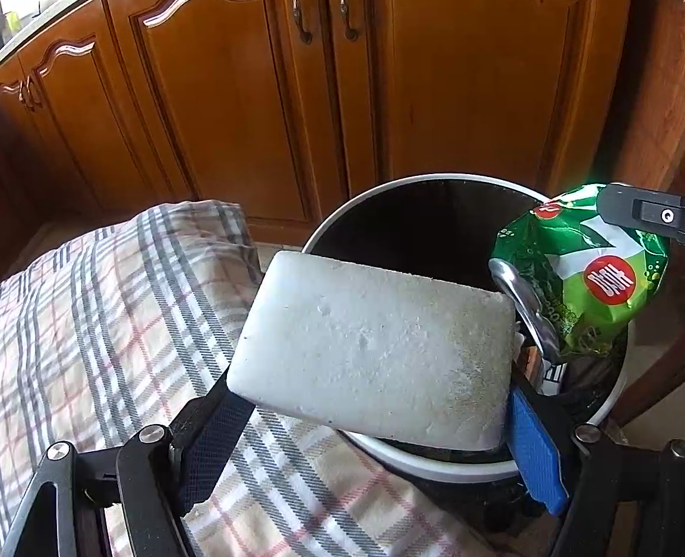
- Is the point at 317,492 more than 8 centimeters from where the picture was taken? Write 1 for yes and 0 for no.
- 1
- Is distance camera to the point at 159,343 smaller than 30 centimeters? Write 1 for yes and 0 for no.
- 1
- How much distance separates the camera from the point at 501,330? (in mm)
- roughly 97 millimeters
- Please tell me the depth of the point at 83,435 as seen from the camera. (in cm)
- roughly 17.3 centimeters
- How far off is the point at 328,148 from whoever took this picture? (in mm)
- roughly 630 millimeters
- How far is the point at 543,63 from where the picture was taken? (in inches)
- roughly 15.9 inches
